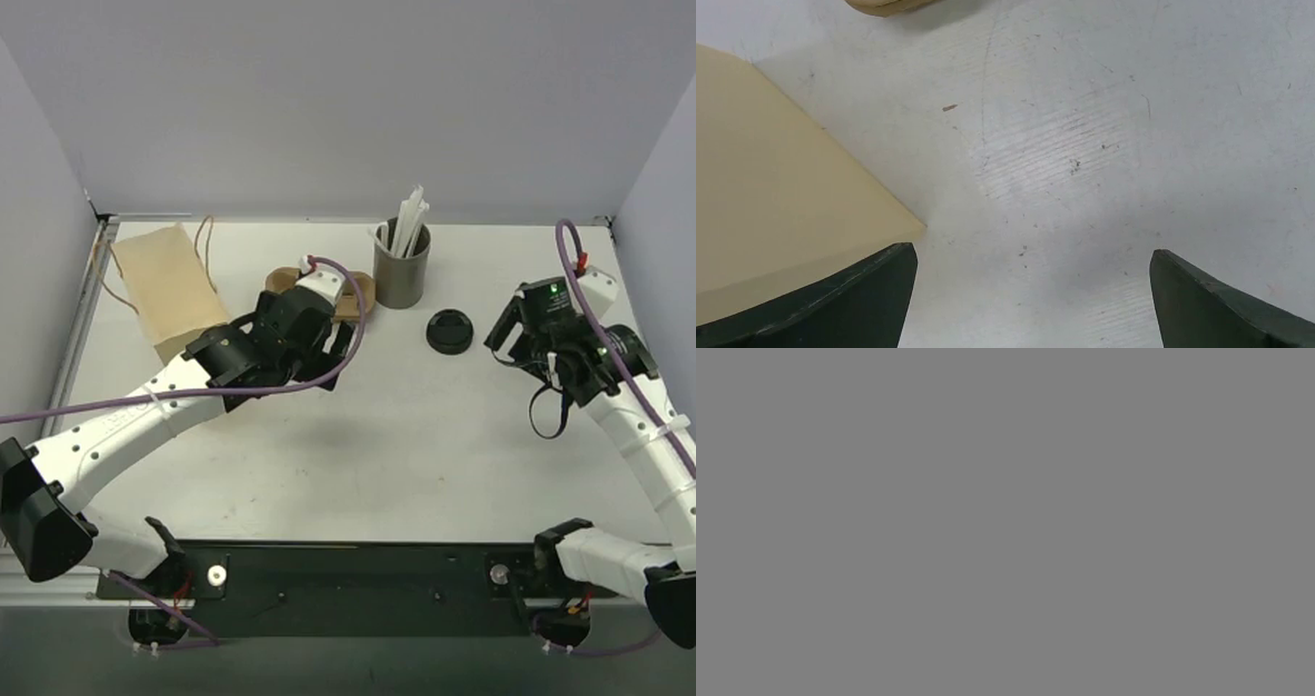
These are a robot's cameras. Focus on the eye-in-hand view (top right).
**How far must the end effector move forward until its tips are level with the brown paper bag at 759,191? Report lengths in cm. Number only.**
6.5

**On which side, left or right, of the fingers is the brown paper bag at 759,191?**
left

